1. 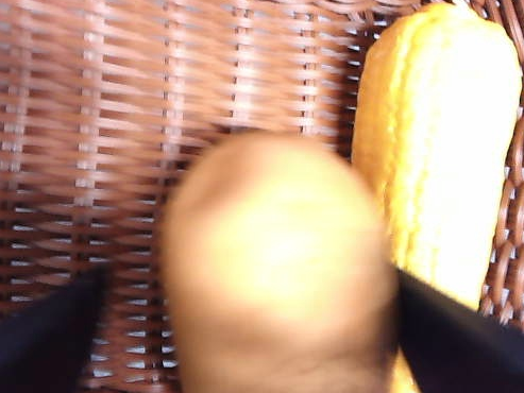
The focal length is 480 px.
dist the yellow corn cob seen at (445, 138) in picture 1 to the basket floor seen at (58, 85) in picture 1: 101 millimeters
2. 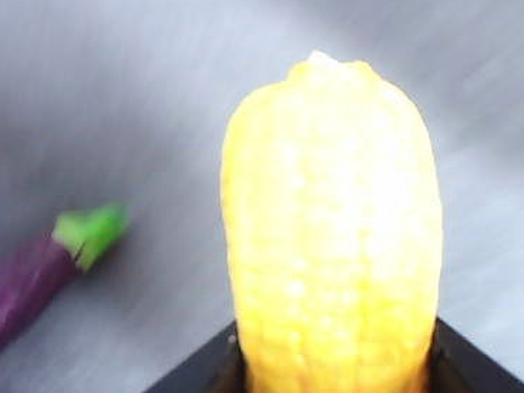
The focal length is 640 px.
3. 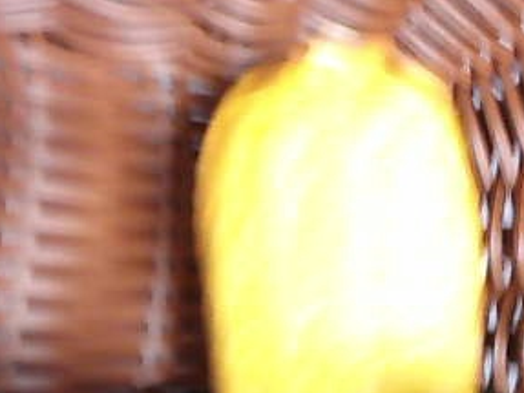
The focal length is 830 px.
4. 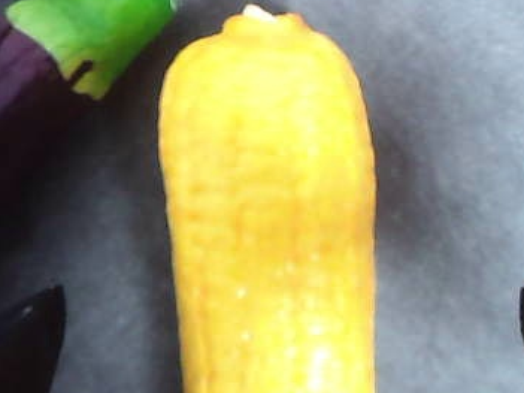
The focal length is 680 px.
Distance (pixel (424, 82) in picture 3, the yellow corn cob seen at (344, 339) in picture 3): 41 millimeters
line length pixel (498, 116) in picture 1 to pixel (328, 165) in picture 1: 52 millimeters
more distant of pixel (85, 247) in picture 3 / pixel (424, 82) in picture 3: pixel (85, 247) in picture 3
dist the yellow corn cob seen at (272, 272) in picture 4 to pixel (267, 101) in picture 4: 32 millimeters
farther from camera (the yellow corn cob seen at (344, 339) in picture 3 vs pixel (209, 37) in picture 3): pixel (209, 37) in picture 3
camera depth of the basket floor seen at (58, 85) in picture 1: 124 millimeters
